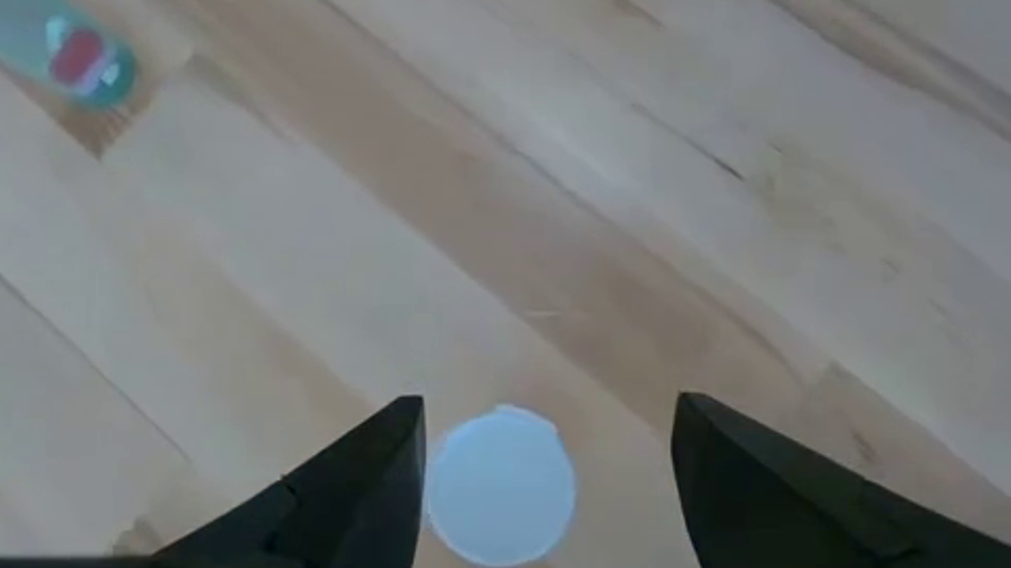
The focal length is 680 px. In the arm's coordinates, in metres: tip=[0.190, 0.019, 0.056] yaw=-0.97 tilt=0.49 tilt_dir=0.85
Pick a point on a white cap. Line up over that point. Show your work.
White cap: at (502, 485)
Going straight down, the gripper lands at: (563, 408)
Error right in the picture ≈ -0.009 m
Error up in the picture ≈ -0.012 m
Picture right, in the arm's axes = (cos(yaw), sin(yaw)) = (cos(-0.97), sin(-0.97)) = (0.565, -0.825)
Picture up, in the arm's axes = (-sin(yaw), cos(yaw)) = (0.825, 0.565)
Move = error right × picture right + error up × picture up = -0.009 × (0.565, -0.825) + (-0.012) × (0.825, 0.565) = (-0.015, 0.001) m
Goal = tip + move = (0.190, 0.019) + (-0.015, 0.001) = (0.175, 0.020) m
Distance to move = √((-0.015)² + 0.001²) = 0.015 m
Lined up to begin with (within 0.02 m)? 0.015 < 0.02, so yes
